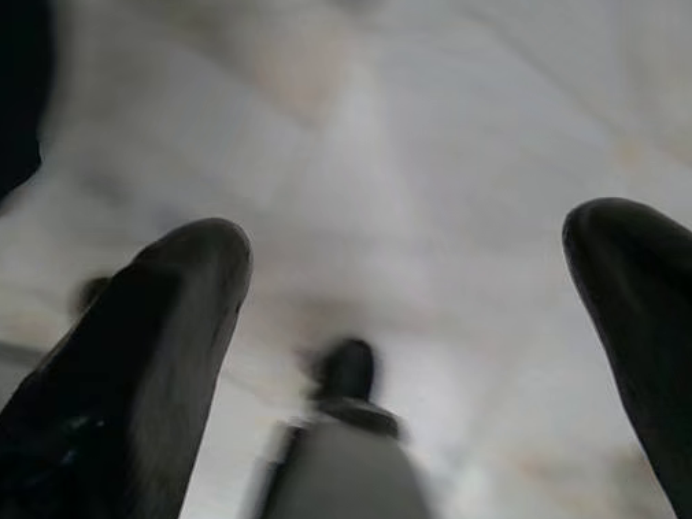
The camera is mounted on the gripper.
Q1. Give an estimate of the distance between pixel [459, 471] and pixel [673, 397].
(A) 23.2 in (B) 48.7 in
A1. A

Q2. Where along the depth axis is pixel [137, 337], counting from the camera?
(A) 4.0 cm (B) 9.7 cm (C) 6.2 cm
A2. C

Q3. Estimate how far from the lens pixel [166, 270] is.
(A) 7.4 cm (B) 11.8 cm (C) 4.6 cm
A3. A

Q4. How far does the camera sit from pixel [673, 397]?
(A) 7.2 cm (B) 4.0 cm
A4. A

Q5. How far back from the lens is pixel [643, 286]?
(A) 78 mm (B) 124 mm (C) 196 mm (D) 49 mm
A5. A

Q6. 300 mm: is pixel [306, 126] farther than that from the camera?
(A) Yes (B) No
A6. A

